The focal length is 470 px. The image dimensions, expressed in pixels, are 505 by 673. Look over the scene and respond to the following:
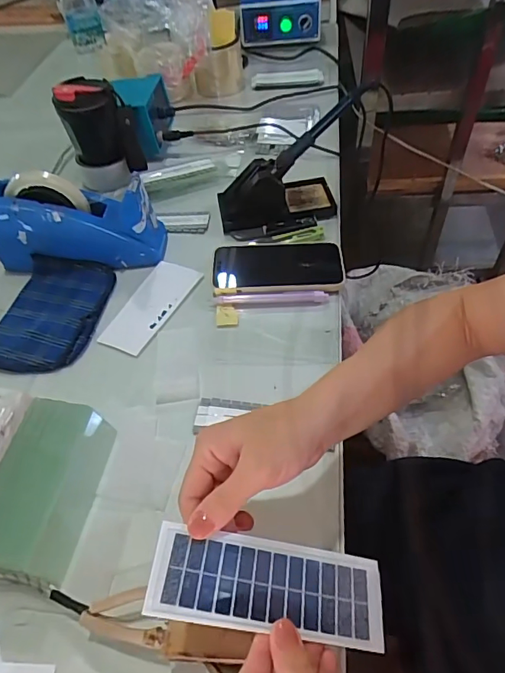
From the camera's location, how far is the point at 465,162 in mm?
1296

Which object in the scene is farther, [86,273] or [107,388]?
[86,273]

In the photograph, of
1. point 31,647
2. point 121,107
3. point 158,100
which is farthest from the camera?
point 158,100

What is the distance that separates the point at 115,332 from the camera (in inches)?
21.62

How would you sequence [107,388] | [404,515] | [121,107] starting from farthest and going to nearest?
[121,107] → [404,515] → [107,388]

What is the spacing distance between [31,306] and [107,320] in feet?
0.347

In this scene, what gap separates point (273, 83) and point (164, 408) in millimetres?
751

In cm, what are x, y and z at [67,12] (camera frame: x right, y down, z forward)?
(-30.8, -53.7, 77.9)

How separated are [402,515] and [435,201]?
3.413 feet

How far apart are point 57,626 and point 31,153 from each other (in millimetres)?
866

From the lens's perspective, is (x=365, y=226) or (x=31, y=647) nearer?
(x=31, y=647)

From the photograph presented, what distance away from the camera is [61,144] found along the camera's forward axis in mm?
925

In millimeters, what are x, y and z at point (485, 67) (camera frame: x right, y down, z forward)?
(562, -649, 1134)

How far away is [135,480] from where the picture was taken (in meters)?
0.435

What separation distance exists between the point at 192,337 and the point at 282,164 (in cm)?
27.0

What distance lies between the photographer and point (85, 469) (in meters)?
0.431

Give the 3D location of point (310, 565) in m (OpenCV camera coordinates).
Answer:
(0.037, 0.145, 0.297)

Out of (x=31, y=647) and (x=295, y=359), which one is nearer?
(x=31, y=647)

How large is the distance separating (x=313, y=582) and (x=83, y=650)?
193 millimetres

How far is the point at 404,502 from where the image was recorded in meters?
0.565

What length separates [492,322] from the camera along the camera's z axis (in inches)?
15.52

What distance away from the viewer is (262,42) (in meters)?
0.958

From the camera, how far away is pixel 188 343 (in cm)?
53.4
